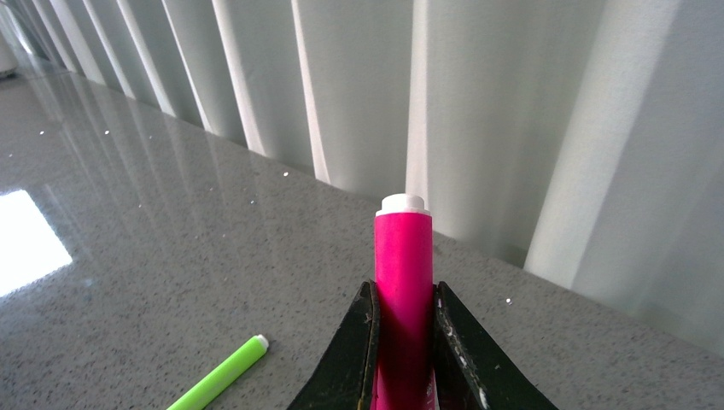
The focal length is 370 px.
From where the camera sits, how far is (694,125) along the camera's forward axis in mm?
234

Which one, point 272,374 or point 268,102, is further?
point 268,102

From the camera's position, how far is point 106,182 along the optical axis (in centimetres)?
57.3

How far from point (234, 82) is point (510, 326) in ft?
1.522

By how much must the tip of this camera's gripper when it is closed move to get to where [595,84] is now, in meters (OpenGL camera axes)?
(0.145, 0.103, -0.145)

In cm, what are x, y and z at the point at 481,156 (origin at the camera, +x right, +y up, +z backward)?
(11.5, 4.9, -36.5)

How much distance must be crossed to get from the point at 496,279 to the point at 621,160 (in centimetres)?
15.4

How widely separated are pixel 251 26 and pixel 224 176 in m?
0.214

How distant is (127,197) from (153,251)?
155 mm

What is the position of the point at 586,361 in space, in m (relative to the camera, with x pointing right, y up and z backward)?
(0.167, -0.116, -0.280)

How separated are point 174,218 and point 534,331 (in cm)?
42.9

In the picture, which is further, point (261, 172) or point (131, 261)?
point (261, 172)

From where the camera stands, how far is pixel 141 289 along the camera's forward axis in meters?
0.377

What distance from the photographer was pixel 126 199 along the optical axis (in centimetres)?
52.4

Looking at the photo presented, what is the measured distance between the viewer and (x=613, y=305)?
33.5cm

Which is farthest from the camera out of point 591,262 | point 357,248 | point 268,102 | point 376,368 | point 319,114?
point 268,102

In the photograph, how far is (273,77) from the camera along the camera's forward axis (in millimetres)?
496

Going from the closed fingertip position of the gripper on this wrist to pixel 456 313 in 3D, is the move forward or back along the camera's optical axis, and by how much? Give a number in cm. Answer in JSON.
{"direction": "back", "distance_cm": 1.8}

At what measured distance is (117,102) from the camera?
926mm

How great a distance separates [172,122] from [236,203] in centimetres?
38.6

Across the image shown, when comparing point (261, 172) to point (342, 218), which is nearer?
point (342, 218)

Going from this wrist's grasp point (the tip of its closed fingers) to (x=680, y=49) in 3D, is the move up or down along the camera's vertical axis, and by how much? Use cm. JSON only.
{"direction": "up", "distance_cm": 11.0}

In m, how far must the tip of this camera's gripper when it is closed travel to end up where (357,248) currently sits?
0.314

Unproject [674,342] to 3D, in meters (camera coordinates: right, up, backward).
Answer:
(0.240, -0.105, -0.288)

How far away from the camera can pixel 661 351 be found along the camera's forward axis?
0.282 m

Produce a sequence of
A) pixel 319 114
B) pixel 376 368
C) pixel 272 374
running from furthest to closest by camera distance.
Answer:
pixel 319 114 → pixel 272 374 → pixel 376 368

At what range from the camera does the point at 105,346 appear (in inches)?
12.66
